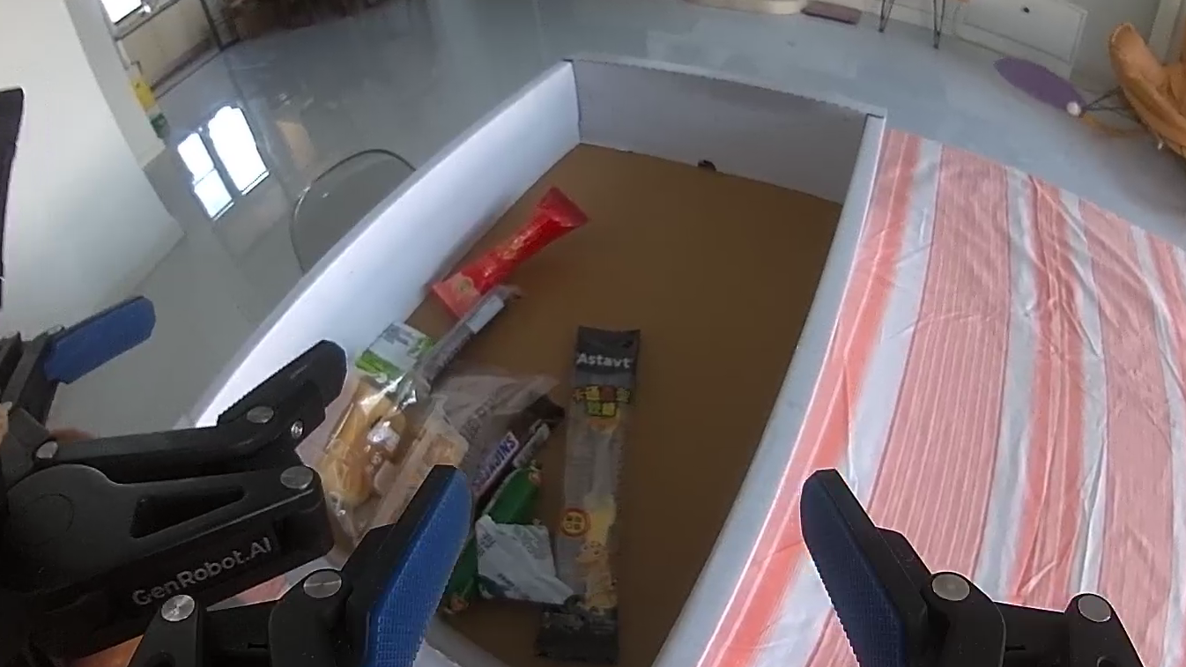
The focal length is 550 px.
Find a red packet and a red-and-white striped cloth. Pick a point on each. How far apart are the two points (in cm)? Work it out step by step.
Red packet: pixel (556, 215), depth ≈ 41.5 cm
Red-and-white striped cloth: pixel (1045, 394), depth ≈ 32.4 cm
Difference across the image ≈ 39.6 cm
Depth difference = 41.5 - 32.4 = 9.1 cm
Distance = sqrt(difference across the image^2 + depth difference^2) = sqrt(39.6^2 + 9.1^2) = 40.6 cm
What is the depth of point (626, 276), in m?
0.411
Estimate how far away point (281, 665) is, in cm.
5.5
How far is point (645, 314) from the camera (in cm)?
38.7
